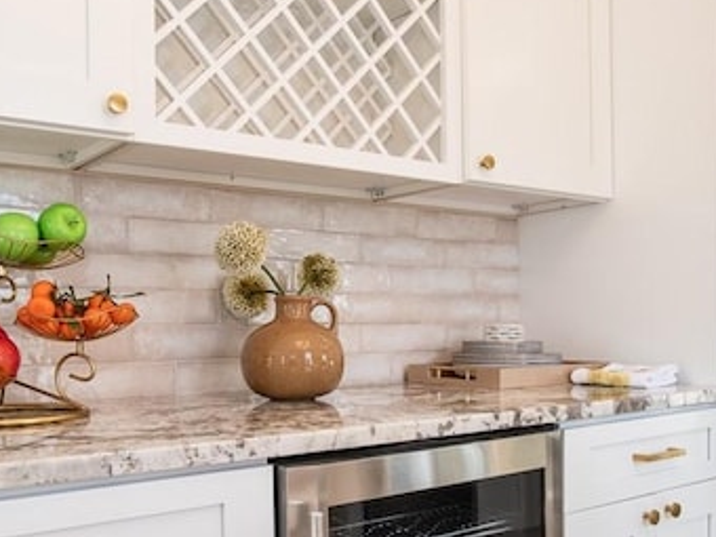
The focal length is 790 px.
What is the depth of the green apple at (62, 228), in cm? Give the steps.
Endpoints: (37, 225), (87, 225)
True size ≈ 8.8 cm
Size in the image = 87 - 37 = 50 px
Distance from the camera = focal length · true size / size in the image = 790 · 8.8 / 50 = 139.0 cm
